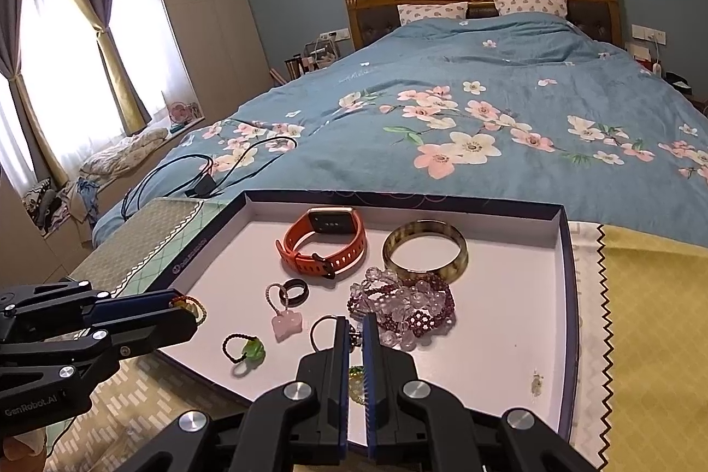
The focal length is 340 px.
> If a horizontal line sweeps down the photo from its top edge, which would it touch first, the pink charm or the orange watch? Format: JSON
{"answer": "the orange watch"}
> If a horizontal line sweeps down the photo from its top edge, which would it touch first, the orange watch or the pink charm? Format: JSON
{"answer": "the orange watch"}
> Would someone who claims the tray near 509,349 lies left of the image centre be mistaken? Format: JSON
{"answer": "yes"}
